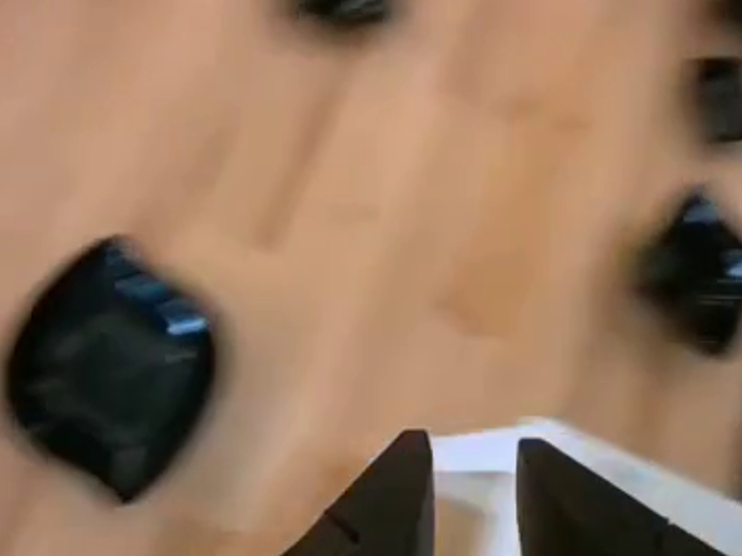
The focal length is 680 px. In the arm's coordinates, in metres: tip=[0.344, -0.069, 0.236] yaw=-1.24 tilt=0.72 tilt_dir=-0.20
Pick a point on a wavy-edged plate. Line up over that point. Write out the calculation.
Wavy-edged plate: pixel (107, 366)
Where the gripper would land: (243, 505)
Gap right in the image ≈ -0.063 m
Gap up in the image ≈ 0.056 m
Image right, in the arm's axes = (cos(yaw), sin(yaw)) = (cos(-1.24), sin(-1.24)) = (0.325, -0.946)
Image up, in the arm's axes = (-sin(yaw), cos(yaw)) = (0.946, 0.325)
Move = gap right * image right + gap up * image up = -0.063 * (0.325, -0.946) + 0.056 * (0.946, 0.325) = (0.033, 0.078) m
New position = tip + move = (0.344, -0.069) + (0.033, 0.078) = (0.377, 0.009) m
Length of the move = sqrt(0.033^2 + 0.078^2) = 0.085 m
Lined up before the move (within 0.02 m)? 0.085 >= 0.02, so no
